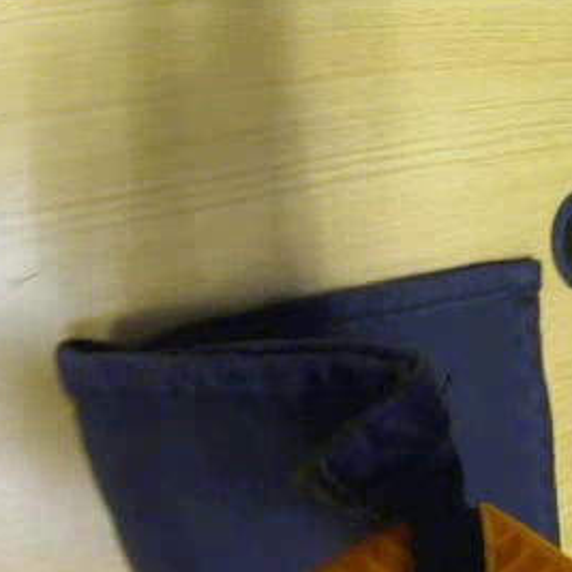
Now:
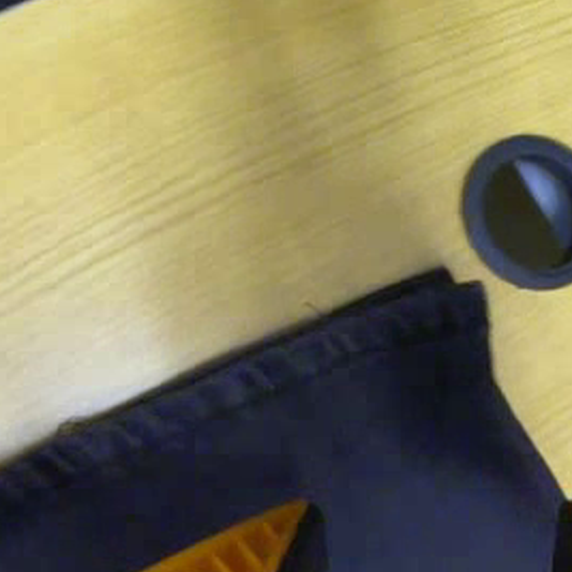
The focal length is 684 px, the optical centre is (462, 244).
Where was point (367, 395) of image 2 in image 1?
[462, 334]
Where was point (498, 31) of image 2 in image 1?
out of view
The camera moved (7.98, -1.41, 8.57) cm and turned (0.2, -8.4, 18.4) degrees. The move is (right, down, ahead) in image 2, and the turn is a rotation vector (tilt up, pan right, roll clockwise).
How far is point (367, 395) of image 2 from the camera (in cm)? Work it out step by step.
In image 1: (462, 334)
Lens distortion: too large to triangulate
Depth ~ 18.7 cm
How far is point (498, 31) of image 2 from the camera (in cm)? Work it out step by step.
In image 1: out of view, so can't triangulate
Depth ~ 23.7 cm
